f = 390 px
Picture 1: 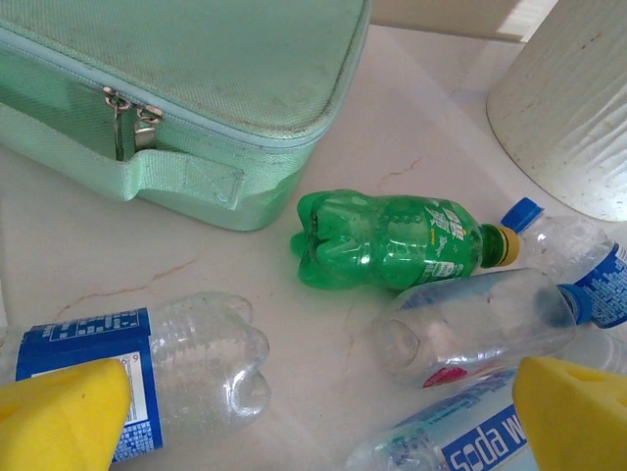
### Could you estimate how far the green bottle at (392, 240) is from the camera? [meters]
approximately 0.221 m

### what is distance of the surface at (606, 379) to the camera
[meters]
approximately 0.076 m

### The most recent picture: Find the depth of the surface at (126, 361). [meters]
approximately 0.137 m

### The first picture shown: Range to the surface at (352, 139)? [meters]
approximately 0.341 m

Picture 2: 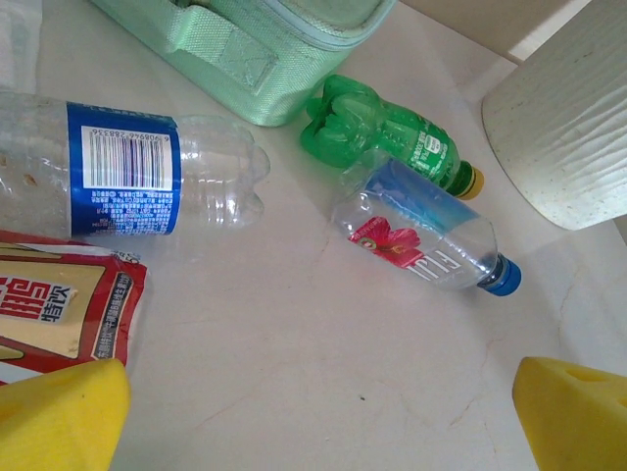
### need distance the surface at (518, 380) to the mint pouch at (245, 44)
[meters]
approximately 0.217 m

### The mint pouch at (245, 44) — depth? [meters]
approximately 0.224 m

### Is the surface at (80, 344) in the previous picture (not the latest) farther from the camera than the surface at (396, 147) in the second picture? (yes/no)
no

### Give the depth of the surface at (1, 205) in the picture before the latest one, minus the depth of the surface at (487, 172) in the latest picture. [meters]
-0.221 m

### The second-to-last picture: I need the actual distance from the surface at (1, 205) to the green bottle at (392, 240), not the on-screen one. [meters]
approximately 0.218 m

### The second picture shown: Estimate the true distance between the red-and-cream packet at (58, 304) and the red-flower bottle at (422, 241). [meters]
approximately 0.204 m

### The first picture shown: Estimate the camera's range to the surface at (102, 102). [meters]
approximately 0.177 m

